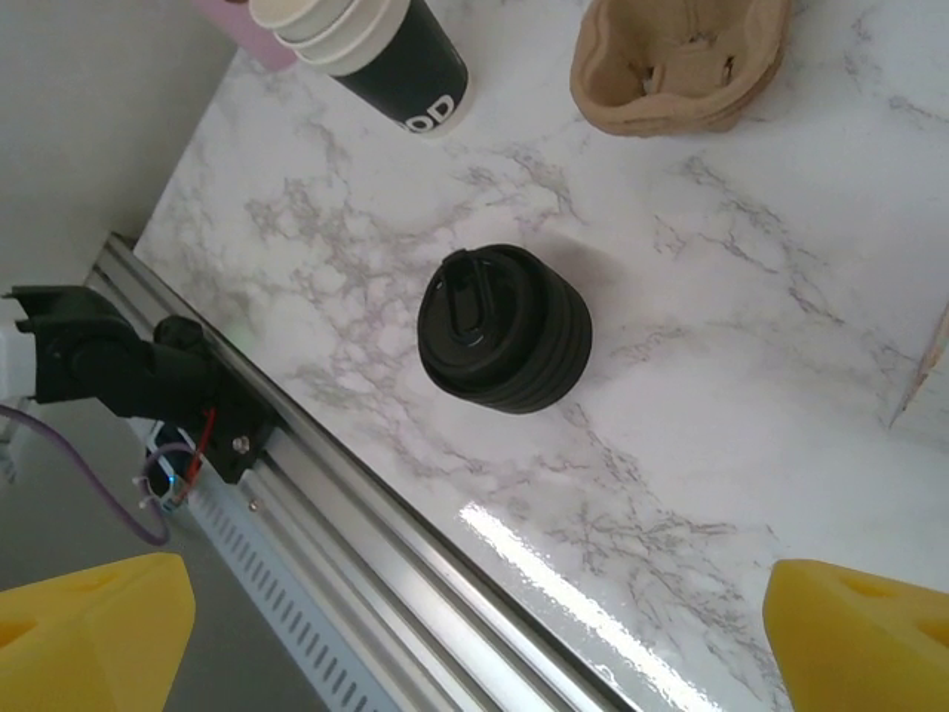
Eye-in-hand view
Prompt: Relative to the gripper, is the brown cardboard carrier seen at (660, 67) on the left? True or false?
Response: False.

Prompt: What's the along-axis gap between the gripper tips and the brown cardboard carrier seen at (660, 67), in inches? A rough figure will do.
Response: 12 in.

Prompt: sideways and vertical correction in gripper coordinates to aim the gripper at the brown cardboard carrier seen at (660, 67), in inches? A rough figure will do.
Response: Right 4 in and up 3 in.

